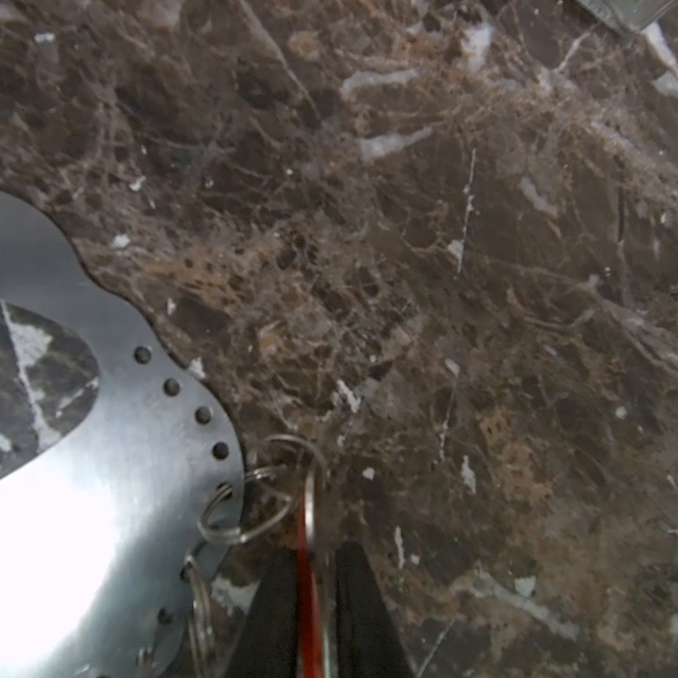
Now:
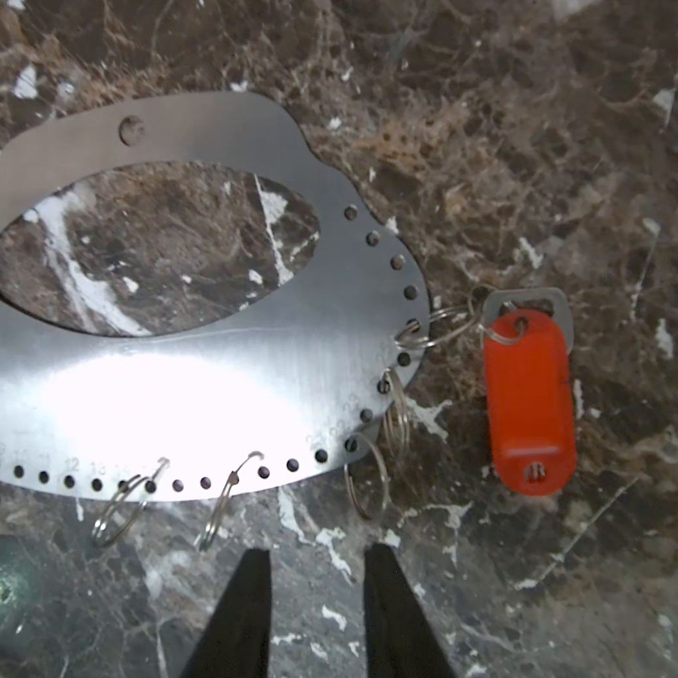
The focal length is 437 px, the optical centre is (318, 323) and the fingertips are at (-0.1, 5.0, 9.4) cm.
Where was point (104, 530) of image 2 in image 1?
out of view
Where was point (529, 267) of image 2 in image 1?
[348, 411]
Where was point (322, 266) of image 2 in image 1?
[102, 424]
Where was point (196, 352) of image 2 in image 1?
out of view
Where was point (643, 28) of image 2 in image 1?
[436, 181]
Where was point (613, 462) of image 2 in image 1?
[433, 608]
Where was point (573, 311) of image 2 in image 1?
[390, 457]
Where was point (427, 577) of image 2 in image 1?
out of view
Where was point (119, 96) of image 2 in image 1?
out of view
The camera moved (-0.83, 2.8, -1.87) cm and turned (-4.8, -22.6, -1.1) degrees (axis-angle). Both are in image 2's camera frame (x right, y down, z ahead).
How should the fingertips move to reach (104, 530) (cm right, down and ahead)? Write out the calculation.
Same point in image 1: out of view, so can't triangulate
Estimated depth: about 14.7 cm
Right of the camera: about -7.2 cm
Down from the camera: about 6.5 cm
From the fingertips = (right, down, depth) - fingertips = (-7.2, 6.5, 14.7) - (-0.1, 5.0, 9.4) = (-7.1, 1.5, 5.3) cm
Between the fingers? no
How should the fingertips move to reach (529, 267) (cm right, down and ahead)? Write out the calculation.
Same point in image 1: (348, 411)
Lens distortion: small
Corrected for the turn = (348, 411) rotated by (4.8, 22.6, 1.1) degrees = (533, 383)
Parallax in y = 383 - 267 = 116 px
Pixels from centre = 383 - 323 = 60 px
Depth = (focal length * move down - pixels from centre * move ahead) / parallax = (437 * 2.8 - 60 * (-1.87)) / 116 = (1223.6 - (-112.2)) / 116 = 1335.8 / 116 = 11.5 cm
Right of the camera = (x - centre x) * depth / focal length = (529 - 318) * 11.5 / 437 = 5.6 cm
Down from the camera = (y - centre y) * depth / focal length = (267 - 323) * 11.5 / 437 = -1.5 cm
From the fingertips = (right, down, depth) - fingertips = (5.6, -1.5, 11.5) - (-0.1, 5.0, 9.4) = (5.7, -6.5, 2.1) cm
Between the fingers? no
